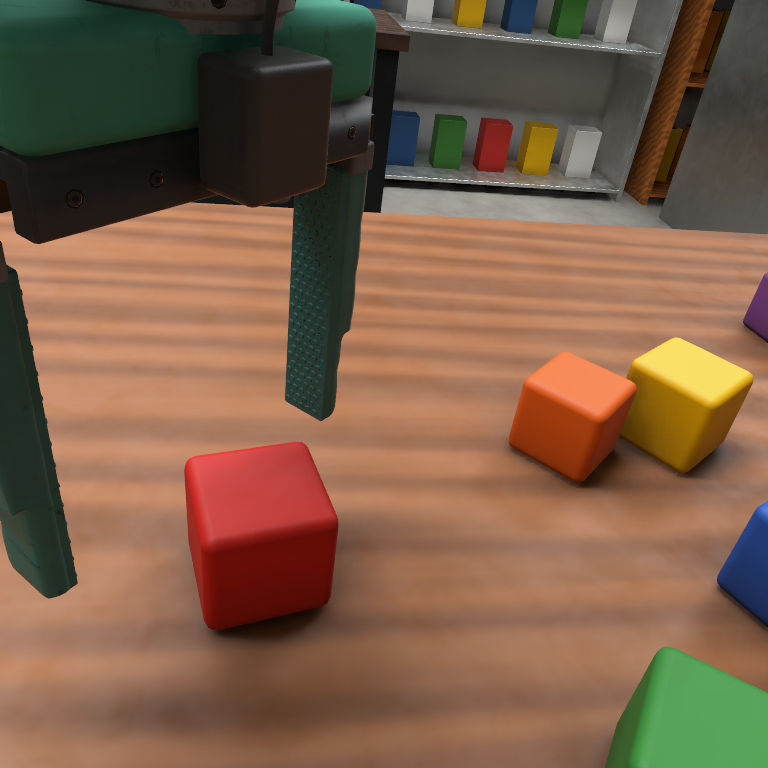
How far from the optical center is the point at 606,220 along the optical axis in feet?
10.316

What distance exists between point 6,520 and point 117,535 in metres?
0.139

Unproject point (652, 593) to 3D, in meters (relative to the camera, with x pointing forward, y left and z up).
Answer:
(0.369, -0.141, -0.110)

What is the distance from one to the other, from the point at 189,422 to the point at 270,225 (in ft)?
1.065

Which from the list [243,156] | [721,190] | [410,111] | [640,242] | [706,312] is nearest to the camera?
[243,156]

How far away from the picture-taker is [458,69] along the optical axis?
3.255 metres

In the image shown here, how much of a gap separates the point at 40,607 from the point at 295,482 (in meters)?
0.129

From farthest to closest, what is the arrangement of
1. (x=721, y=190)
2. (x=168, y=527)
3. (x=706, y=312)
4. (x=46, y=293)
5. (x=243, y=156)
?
1. (x=721, y=190)
2. (x=706, y=312)
3. (x=46, y=293)
4. (x=168, y=527)
5. (x=243, y=156)

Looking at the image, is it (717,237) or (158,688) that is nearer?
(158,688)

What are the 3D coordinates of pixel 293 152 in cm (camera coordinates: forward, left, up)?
(19.1, 2.5, 6.3)

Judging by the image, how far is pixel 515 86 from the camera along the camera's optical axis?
3337mm

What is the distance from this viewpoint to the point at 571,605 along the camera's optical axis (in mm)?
356

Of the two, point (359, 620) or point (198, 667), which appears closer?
point (198, 667)

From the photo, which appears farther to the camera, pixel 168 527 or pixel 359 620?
pixel 168 527

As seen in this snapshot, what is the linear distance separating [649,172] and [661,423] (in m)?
3.228

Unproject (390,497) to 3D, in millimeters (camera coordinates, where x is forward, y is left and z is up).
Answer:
(406, -4, -65)

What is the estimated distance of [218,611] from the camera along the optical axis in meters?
0.309

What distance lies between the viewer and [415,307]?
1.968ft

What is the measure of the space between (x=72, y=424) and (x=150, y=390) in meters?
0.055

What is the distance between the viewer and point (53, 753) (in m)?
0.269

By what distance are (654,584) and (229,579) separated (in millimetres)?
224

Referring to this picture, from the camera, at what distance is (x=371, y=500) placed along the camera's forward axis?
1.318 feet

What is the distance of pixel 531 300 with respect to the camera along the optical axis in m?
0.636
